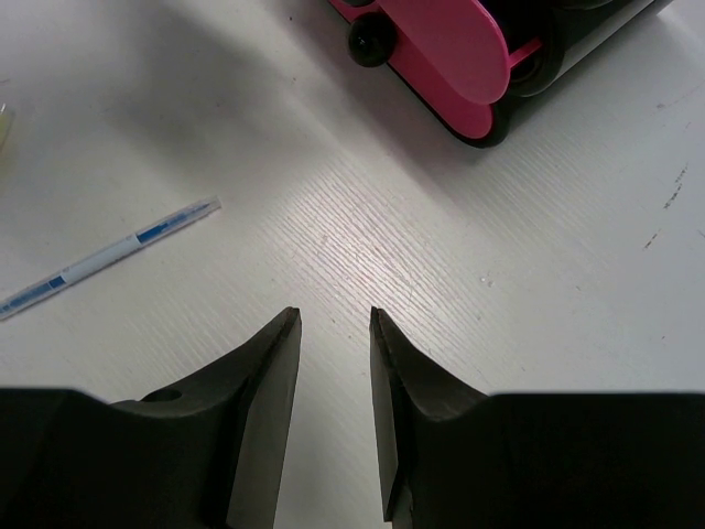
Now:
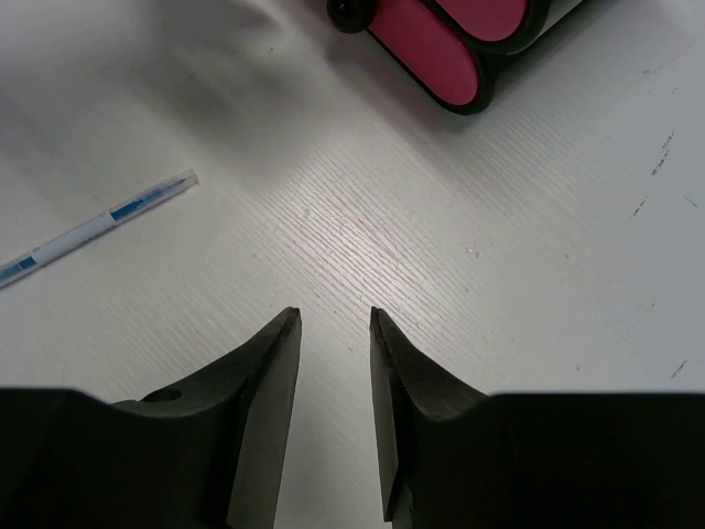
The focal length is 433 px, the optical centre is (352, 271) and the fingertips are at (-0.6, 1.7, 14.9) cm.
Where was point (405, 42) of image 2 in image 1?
[424, 77]
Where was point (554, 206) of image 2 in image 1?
[567, 238]
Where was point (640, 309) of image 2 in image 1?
[650, 341]
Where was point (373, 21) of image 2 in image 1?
[393, 55]
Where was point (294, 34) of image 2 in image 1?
[312, 69]
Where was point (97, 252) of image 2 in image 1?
[123, 273]
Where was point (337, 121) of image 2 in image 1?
[355, 150]
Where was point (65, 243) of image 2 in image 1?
[93, 263]
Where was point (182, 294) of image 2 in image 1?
[202, 316]
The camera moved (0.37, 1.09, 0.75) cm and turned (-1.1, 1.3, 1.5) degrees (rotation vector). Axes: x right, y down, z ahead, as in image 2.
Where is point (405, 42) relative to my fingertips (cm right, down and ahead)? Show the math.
Same point in image 1: (424, 77)
Lens distortion: small
Without the rotation = (424, 77) rotated by (1.1, -1.3, -1.5) degrees = (409, 66)
Shift in y = 66 - 42 = 24 px
Pixels from centre = 66 - 271 = -205 px
Depth = (focal length × move down - pixels from centre × move ahead) / shift = (433 × 1.09 - (-205) × 0.75) / 24 = (471.97 - (-153.75)) / 24 = 625.72 / 24 = 26.1 cm
Right of the camera = (x - centre x) × depth / focal length = (405 - 352) × 26.1 / 433 = 3.2 cm
Down from the camera = (y - centre y) × depth / focal length = (42 - 271) × 26.1 / 433 = -13.8 cm
Offset = (right, down, depth) - fingertips = (3.2, -13.8, 26.1) - (-0.6, 1.7, 14.9) = (3.8, -15.5, 11.2) cm
Is that point where the fingertips would close? no
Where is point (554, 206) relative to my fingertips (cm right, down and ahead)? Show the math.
Same point in image 1: (567, 238)
Lens distortion: small
Without the rotation = (567, 238) rotated by (1.1, -1.3, -1.5) degrees = (554, 225)
Shift in y = 225 - 206 = 19 px
Pixels from centre = 225 - 271 = -46 px
Depth = (focal length × move down - pixels from centre × move ahead) / shift = (433 × 1.09 - (-46) × 0.75) / 19 = (471.97 - (-34.5)) / 19 = 506.47 / 19 = 26.7 cm
Right of the camera = (x - centre x) × depth / focal length = (554 - 352) × 26.7 / 433 = 12.5 cm
Down from the camera = (y - centre y) × depth / focal length = (206 - 271) × 26.7 / 433 = -4.0 cm
Offset = (right, down, depth) - fingertips = (12.5, -4.0, 26.7) - (-0.6, 1.7, 14.9) = (13.1, -5.7, 11.8) cm
Is that point where the fingertips would close? no
